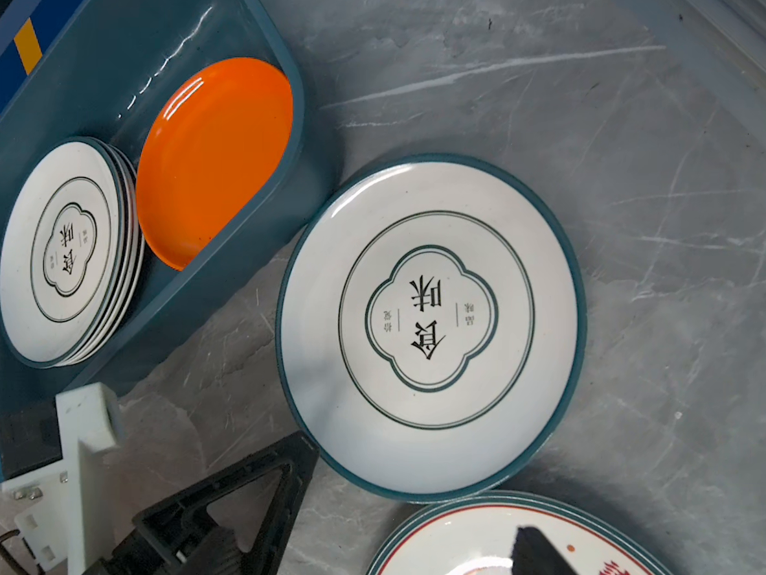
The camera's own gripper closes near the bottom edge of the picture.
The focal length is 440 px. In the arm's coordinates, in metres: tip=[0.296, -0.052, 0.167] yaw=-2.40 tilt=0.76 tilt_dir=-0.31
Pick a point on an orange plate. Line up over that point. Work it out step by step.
Orange plate: at (217, 139)
Going straight down, the gripper lands at: (491, 453)
Offset right in the picture ≈ -0.193 m
Offset up in the picture ≈ 0.205 m
Picture right, in the arm's axes = (cos(yaw), sin(yaw)) = (cos(-2.40), sin(-2.40)) = (-0.737, -0.675)
Picture up, in the arm's axes = (-sin(yaw), cos(yaw)) = (0.675, -0.737)
Move = offset right · picture right + offset up · picture up = -0.193 · (-0.737, -0.675) + 0.205 · (0.675, -0.737) = (0.281, -0.021) m
Goal = tip + move = (0.296, -0.052) + (0.281, -0.021) = (0.577, -0.073) m
Length of the move = √(0.281² + (-0.021)²) = 0.282 m
Lined up before moving (within 0.02 m)? 0.282 ≥ 0.02, so no
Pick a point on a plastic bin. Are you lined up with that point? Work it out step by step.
Plastic bin: at (174, 14)
Going straight down, the gripper lands at: (491, 453)
Offset right in the picture ≈ -0.233 m
Offset up in the picture ≈ 0.311 m
Picture right, in the arm's axes = (cos(yaw), sin(yaw)) = (cos(-2.40), sin(-2.40)) = (-0.737, -0.675)
Picture up, in the arm's axes = (-sin(yaw), cos(yaw)) = (0.675, -0.737)
Move = offset right · picture right + offset up · picture up = -0.233 · (-0.737, -0.675) + 0.311 · (0.675, -0.737) = (0.382, -0.072) m
Goal = tip + move = (0.296, -0.052) + (0.382, -0.072) = (0.678, -0.124) m
Length of the move = √(0.382² + (-0.072)²) = 0.389 m
Lined up (within 0.02 m)? 0.389 ≥ 0.02, so no
